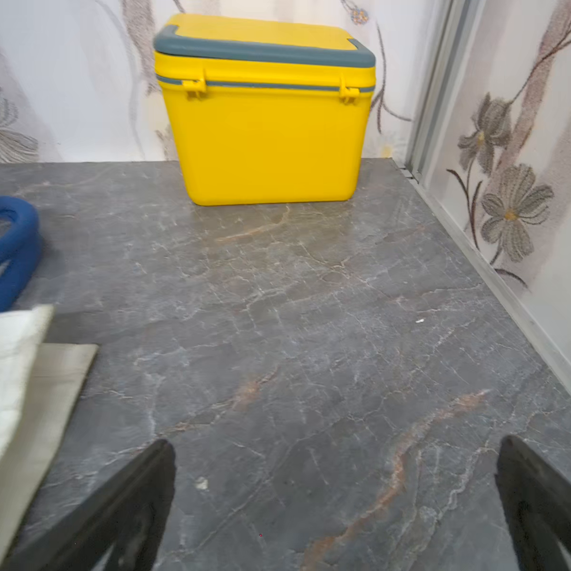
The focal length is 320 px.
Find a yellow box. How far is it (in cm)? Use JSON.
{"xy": [268, 88], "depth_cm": 31.3}
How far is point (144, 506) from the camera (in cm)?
8.0
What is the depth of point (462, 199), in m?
0.443
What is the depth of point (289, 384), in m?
0.247
